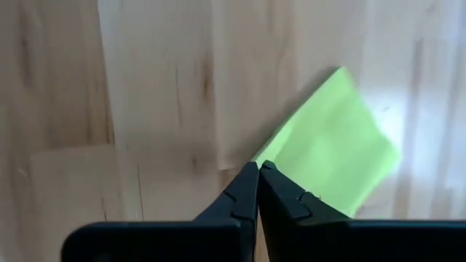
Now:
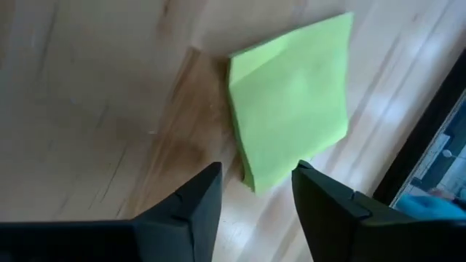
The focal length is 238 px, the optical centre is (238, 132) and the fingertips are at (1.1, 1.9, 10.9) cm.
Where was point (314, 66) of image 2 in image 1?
[329, 124]
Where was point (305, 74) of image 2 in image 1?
[325, 134]
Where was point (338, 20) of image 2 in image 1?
[332, 80]
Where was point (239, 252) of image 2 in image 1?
out of view
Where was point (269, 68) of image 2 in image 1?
[288, 149]
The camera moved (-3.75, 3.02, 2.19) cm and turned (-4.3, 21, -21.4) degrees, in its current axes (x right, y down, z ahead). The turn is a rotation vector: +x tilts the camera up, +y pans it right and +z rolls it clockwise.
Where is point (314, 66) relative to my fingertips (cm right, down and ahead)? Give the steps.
In image 1: (329, 124)
Lens distortion: small
With the camera's turn undone = (329, 124) rotated by (4.3, -21, 21.4) degrees = (240, 123)
Parallax in x = 240 - 314 = -74 px
Pixels from centre = 240 - 238 = 2 px
Depth = (focal length * move right - pixels from centre * move ahead) / parallax = (238 * (-3.75) - 2 * 2.19) / (-74) = (-892.5 - 4.38) / (-74) = -896.88 / (-74) = 12.1 cm
Right of the camera = (x - centre x) * depth / focal length = (314 - 238) * 12.1 / 238 = 3.9 cm
Down from the camera = (y - centre y) * depth / focal length = (66 - 132) * 12.1 / 238 = -3.4 cm
From the fingertips = (right, down, depth) - fingertips = (3.9, -3.4, 12.1) - (1.1, 1.9, 10.9) = (2.8, -5.3, 1.2) cm
Between the fingers? no
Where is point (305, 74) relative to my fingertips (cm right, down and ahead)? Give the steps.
In image 1: (325, 134)
Lens distortion: small
With the camera's turn undone = (325, 134) rotated by (4.3, -21, 21.4) degrees = (233, 131)
Parallax in x = 233 - 305 = -72 px
Pixels from centre = 233 - 238 = -5 px
Depth = (focal length * move right - pixels from centre * move ahead) / parallax = (238 * (-3.75) - (-5) * 2.19) / (-72) = (-892.5 - (-10.95)) / (-72) = -881.55 / (-72) = 12.2 cm
Right of the camera = (x - centre x) * depth / focal length = (305 - 238) * 12.2 / 238 = 3.4 cm
Down from the camera = (y - centre y) * depth / focal length = (74 - 132) * 12.2 / 238 = -3.0 cm
From the fingertips = (right, down, depth) - fingertips = (3.4, -3.0, 12.2) - (1.1, 1.9, 10.9) = (2.3, -4.9, 1.3) cm
Between the fingers? no
